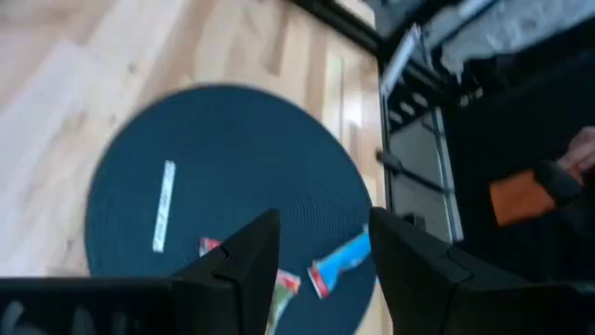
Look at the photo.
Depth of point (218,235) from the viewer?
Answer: Approximately 33.6 cm
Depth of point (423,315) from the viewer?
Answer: Approximately 7.0 cm
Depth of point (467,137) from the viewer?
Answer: Approximately 221.4 cm
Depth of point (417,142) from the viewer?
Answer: Approximately 222.3 cm
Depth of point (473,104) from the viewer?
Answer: Approximately 227.8 cm
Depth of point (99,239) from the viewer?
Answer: Approximately 27.6 cm
